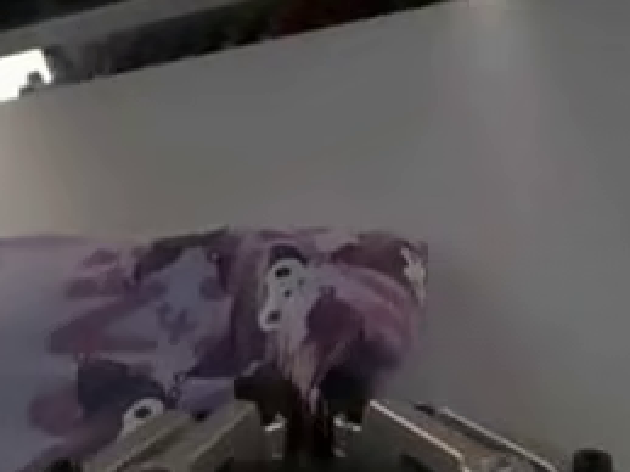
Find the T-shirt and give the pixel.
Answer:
[30, 402]

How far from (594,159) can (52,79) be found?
4.602ft

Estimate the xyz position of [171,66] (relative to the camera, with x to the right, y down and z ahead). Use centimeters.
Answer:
(-11.1, -13.0, 61.4)

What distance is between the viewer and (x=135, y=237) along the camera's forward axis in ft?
1.34

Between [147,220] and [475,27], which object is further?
[475,27]

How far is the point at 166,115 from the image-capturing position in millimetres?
536

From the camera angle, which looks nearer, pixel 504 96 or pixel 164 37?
pixel 504 96

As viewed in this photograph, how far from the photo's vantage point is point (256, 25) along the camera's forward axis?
1354mm

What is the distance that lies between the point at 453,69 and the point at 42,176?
267mm

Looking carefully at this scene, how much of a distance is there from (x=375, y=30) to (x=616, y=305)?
320 millimetres

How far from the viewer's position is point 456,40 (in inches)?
19.28

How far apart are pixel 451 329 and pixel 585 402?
0.06m

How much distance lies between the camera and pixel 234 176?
0.43 meters

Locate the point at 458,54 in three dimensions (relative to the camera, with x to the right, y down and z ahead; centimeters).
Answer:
(8.3, -10.6, 47.2)

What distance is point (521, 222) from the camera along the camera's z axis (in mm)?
322

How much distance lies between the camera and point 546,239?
31.0 cm

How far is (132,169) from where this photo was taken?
18.88 inches

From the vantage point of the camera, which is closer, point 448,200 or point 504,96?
point 448,200
